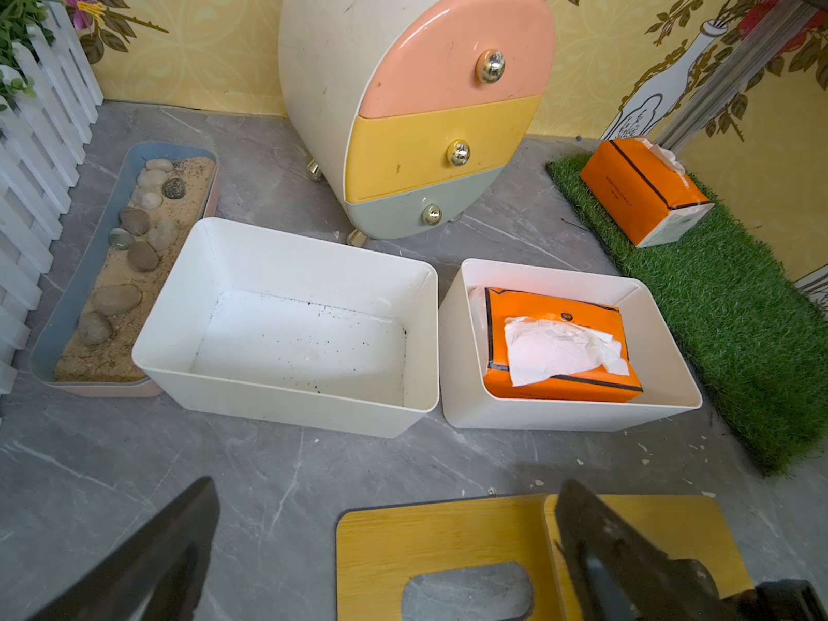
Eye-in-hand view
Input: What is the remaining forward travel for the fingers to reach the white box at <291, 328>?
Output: Around 24.6 centimetres
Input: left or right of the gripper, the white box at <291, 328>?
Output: Left
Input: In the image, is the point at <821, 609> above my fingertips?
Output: No
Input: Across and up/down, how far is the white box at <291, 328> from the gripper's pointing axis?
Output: Left 9.4 centimetres, down 9.8 centimetres
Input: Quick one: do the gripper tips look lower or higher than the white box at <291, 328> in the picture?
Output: Lower
